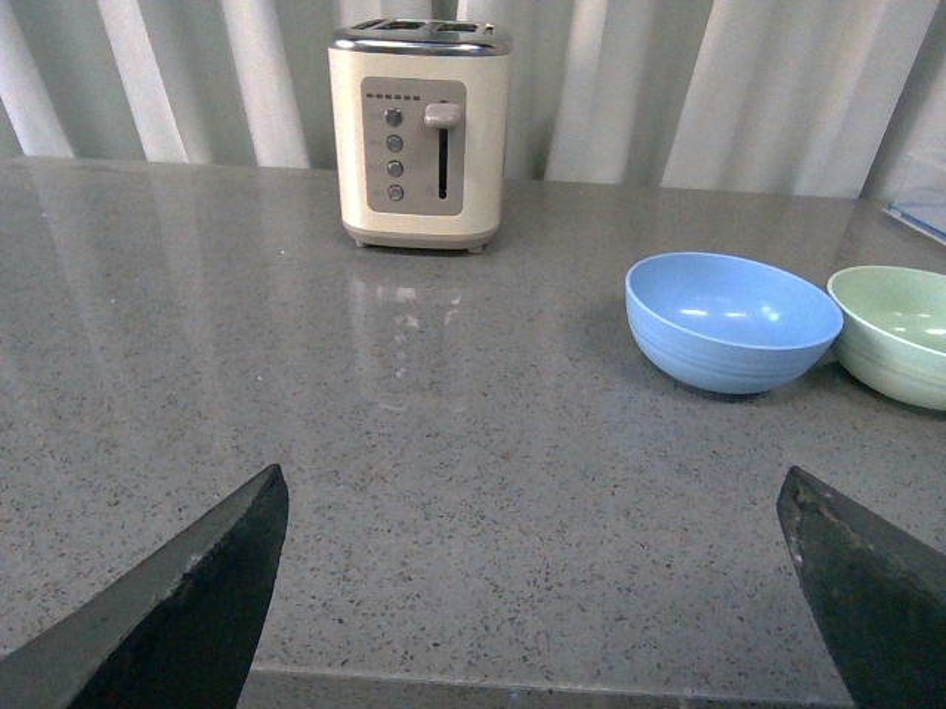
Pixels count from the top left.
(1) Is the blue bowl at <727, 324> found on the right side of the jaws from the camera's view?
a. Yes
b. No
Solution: a. Yes
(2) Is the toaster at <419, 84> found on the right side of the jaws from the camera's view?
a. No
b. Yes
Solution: a. No
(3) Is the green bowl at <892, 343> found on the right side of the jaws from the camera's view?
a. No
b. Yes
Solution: b. Yes
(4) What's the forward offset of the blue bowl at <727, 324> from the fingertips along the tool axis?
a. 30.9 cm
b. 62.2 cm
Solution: a. 30.9 cm
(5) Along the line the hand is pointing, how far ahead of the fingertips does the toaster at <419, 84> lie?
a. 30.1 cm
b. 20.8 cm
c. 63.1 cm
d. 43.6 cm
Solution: d. 43.6 cm
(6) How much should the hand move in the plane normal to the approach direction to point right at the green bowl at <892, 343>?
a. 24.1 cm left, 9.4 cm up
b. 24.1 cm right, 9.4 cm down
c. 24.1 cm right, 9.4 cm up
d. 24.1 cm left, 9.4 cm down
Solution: b. 24.1 cm right, 9.4 cm down
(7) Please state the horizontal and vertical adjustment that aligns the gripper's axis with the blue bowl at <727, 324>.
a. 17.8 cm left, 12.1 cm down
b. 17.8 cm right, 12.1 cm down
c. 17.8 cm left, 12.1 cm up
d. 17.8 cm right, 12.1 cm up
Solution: b. 17.8 cm right, 12.1 cm down
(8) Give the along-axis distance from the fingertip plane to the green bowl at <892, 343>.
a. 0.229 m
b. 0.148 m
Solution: a. 0.229 m
